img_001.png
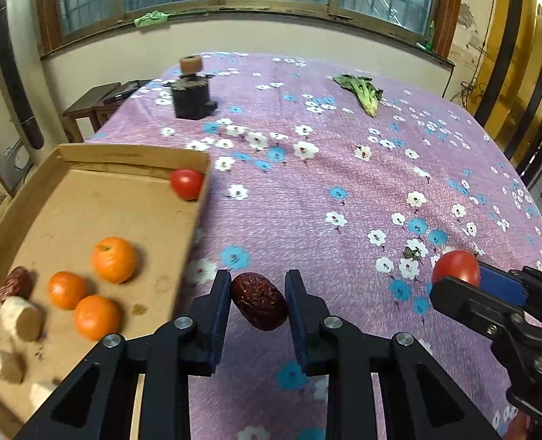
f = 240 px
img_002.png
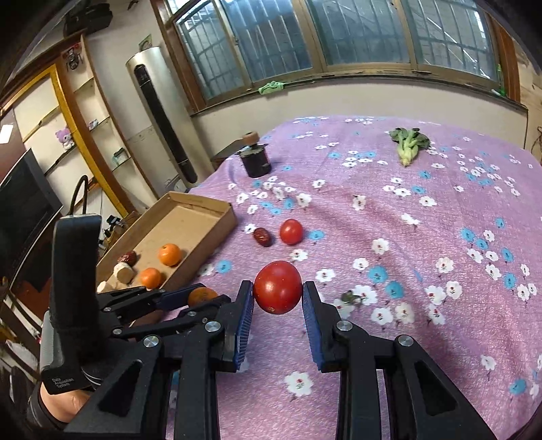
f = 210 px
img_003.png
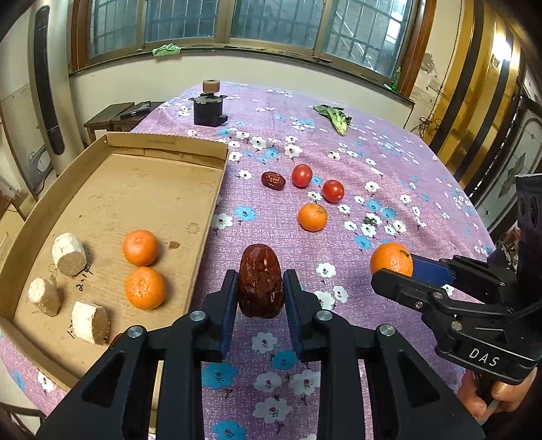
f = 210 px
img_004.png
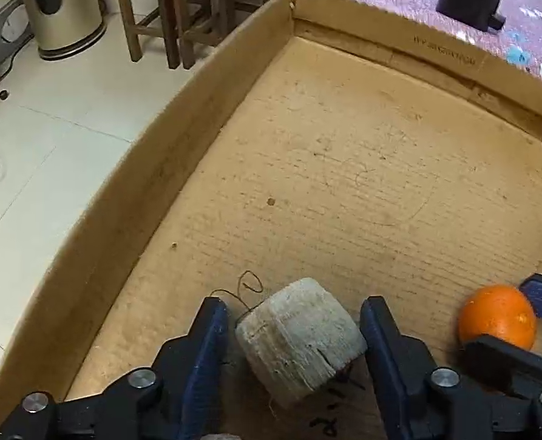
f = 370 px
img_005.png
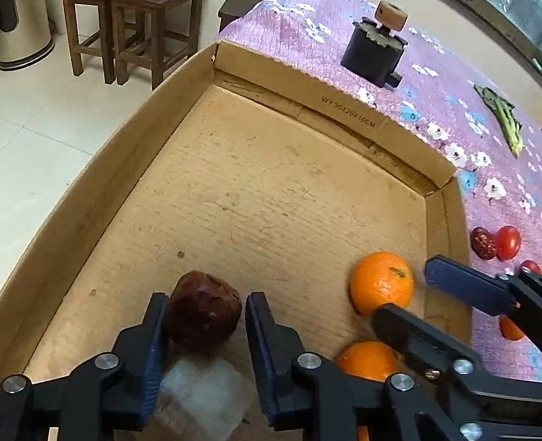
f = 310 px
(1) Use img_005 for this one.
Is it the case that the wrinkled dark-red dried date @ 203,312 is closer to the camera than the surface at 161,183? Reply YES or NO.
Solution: YES
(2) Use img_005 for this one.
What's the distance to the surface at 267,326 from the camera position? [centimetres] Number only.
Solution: 9.6
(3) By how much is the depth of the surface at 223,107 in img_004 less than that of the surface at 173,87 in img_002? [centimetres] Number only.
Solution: 123.6
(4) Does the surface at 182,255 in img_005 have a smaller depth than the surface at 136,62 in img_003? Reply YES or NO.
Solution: YES
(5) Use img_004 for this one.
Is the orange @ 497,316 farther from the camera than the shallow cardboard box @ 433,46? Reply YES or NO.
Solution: NO
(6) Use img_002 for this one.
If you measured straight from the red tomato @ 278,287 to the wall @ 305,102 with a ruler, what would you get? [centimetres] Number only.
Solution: 144.6
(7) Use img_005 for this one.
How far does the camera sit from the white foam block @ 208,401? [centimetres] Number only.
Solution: 10.8
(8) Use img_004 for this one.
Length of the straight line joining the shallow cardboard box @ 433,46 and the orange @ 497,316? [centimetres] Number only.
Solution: 16.6
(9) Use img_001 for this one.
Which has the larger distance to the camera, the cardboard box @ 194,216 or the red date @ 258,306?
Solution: cardboard box
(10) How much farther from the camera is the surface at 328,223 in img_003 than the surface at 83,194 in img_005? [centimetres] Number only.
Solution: 14.1
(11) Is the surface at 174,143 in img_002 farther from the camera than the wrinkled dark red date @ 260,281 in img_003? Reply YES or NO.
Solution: YES
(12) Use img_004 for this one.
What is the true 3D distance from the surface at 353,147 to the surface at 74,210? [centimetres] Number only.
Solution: 108.7
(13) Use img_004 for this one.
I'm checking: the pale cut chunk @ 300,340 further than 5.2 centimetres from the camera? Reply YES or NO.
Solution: YES
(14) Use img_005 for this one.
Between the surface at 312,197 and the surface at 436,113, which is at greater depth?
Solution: surface at 436,113
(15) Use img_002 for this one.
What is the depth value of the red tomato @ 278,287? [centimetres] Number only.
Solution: 11.1
